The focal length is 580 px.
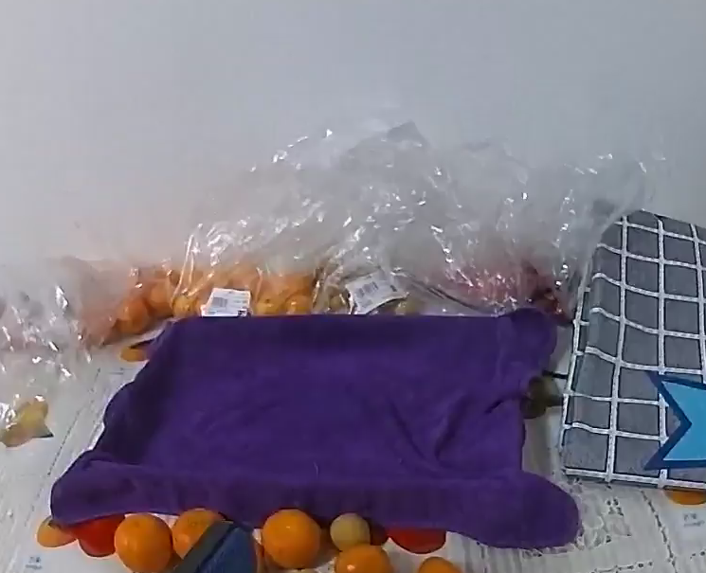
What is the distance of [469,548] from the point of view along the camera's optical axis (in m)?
0.35

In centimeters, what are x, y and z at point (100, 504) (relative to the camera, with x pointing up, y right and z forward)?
(-16.0, -20.9, 41.2)

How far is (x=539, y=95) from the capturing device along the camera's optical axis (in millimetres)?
623

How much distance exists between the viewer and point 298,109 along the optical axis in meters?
0.65

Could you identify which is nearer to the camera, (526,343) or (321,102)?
(526,343)

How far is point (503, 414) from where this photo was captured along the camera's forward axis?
415 millimetres

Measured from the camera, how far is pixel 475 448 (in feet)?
1.33

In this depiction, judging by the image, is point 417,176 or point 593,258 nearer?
point 593,258

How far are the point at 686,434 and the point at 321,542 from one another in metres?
0.28

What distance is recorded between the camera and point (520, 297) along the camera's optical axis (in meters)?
0.55

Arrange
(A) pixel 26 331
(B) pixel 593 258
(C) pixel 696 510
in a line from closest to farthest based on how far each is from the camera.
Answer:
1. (C) pixel 696 510
2. (B) pixel 593 258
3. (A) pixel 26 331

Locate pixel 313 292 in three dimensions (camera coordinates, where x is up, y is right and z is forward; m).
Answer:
(-0.006, -0.043, 0.623)

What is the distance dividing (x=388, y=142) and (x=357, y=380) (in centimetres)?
27.8

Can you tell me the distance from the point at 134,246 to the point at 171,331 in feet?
0.72

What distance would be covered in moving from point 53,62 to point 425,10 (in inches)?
17.89

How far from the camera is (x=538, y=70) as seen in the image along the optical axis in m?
0.61

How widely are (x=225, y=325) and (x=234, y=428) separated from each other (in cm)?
12.6

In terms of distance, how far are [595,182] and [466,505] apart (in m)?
0.35

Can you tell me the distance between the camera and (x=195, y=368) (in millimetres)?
554

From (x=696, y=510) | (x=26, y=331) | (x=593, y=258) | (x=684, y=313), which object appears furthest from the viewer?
(x=26, y=331)

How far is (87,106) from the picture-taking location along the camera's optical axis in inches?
25.73

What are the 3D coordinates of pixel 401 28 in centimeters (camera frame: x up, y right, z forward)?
(28.4, 3.9, 60.1)

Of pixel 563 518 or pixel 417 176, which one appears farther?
pixel 417 176
